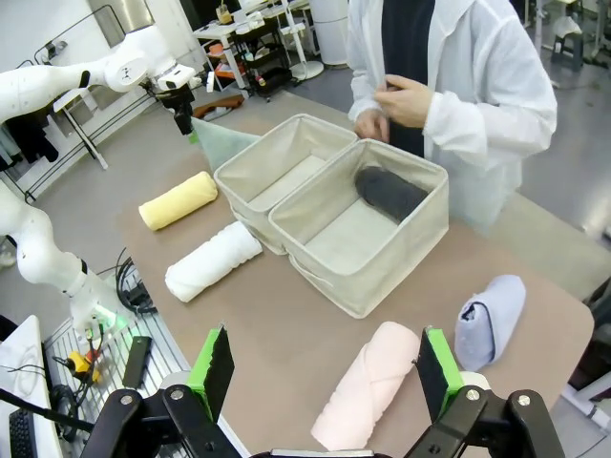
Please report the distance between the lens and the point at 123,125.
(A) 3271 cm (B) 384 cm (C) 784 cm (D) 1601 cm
B
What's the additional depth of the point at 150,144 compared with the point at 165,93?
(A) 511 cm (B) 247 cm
B
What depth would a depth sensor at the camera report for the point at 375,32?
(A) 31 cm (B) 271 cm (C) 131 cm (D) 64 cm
D
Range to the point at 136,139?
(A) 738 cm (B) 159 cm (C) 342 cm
C
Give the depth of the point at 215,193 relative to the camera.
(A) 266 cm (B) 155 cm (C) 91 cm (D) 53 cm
C
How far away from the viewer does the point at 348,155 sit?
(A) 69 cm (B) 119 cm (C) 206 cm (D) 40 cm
A
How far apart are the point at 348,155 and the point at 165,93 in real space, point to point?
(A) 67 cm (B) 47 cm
B
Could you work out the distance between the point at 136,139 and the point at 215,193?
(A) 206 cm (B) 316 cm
B
